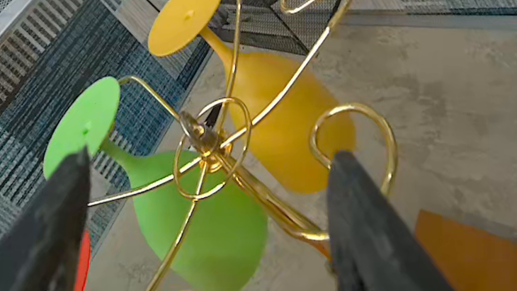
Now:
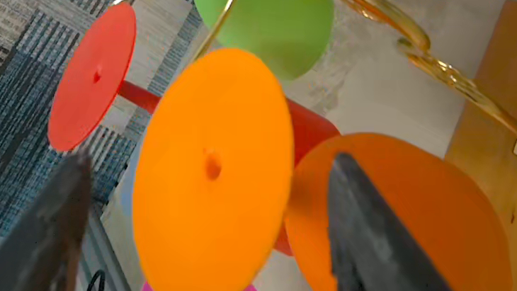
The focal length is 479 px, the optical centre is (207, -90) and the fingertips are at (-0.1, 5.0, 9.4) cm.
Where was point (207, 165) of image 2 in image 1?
out of view
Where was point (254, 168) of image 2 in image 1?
out of view
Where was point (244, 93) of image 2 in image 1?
out of view
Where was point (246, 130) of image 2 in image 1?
out of view
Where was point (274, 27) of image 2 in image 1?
[209, 242]
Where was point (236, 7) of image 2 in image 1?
[186, 233]
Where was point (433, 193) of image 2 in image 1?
out of view
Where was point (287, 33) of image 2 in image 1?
[222, 248]
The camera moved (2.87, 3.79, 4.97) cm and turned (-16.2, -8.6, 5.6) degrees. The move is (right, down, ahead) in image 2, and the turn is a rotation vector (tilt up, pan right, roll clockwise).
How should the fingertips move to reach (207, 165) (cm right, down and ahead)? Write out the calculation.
Match in image 1: out of view, so can't triangulate
Estimated depth: about 16.9 cm
Right of the camera: about 0.0 cm
Down from the camera: about 8.4 cm
From the fingertips = (right, down, depth) - fingertips = (0.0, 8.4, 16.9) - (-0.1, 5.0, 9.4) = (0.1, 3.4, 7.5) cm
Between the fingers? no
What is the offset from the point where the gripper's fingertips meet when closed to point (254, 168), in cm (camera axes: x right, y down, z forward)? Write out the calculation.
Match in image 1: out of view, so can't triangulate
Estimated depth: about 15.1 cm
Right of the camera: about 1.5 cm
Down from the camera: about 7.6 cm
From the fingertips = (right, down, depth) - fingertips = (1.5, 7.6, 15.1) - (-0.1, 5.0, 9.4) = (1.6, 2.6, 5.7) cm
Between the fingers? no
